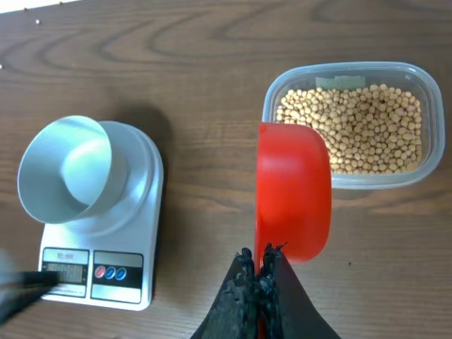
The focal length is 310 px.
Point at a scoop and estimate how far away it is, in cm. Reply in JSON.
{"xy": [294, 168], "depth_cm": 10.6}
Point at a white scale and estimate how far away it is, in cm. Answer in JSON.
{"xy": [97, 249], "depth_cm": 36.1}
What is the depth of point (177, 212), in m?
0.37
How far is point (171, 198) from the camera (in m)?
0.38
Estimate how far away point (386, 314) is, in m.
0.30
